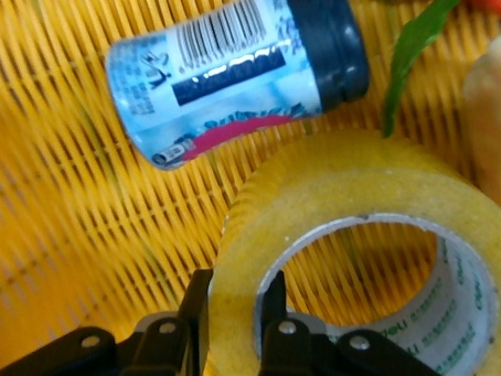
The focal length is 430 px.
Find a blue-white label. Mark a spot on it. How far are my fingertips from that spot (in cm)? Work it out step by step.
Where the fingertips would meet: pixel (240, 297), depth: about 16.4 cm
Blue-white label: pixel (213, 78), depth: about 12.9 cm
Forward = object depth - fingertip depth = 12.9 - 16.4 = -3.5 cm
Right of the fingertips: about -0.6 cm
Down from the fingertips: about -7.9 cm
Total distance = sqrt(forward^2 + right^2 + down^2) = sqrt((-3.5)^2 + (-0.6)^2 + (-7.9)^2) = 8.7 cm
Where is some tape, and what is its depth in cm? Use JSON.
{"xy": [472, 322], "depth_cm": 13.7}
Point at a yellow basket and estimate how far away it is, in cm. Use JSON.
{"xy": [49, 233], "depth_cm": 18.6}
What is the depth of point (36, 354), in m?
0.105
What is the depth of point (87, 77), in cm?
17.4
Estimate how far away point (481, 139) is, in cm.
15.2
